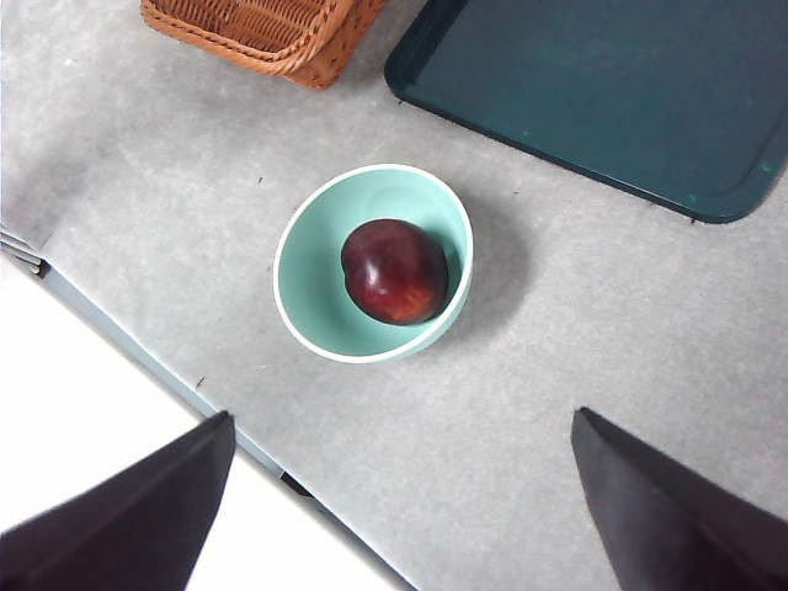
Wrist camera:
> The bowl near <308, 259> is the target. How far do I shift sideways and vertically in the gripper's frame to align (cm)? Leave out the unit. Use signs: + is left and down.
6.0, 3.3
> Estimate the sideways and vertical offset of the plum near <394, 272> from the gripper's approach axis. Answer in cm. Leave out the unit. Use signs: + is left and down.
0.6, 2.6
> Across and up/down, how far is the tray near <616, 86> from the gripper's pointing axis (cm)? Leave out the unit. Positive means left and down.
-13.4, -6.7
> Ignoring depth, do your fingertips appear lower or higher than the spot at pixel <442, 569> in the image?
higher
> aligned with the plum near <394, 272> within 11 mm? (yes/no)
no
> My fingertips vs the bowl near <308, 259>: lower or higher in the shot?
lower
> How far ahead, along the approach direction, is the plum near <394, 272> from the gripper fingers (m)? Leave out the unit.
0.182
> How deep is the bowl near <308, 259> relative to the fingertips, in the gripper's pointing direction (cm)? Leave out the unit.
22.6
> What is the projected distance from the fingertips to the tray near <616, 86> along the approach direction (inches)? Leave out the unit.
10.7
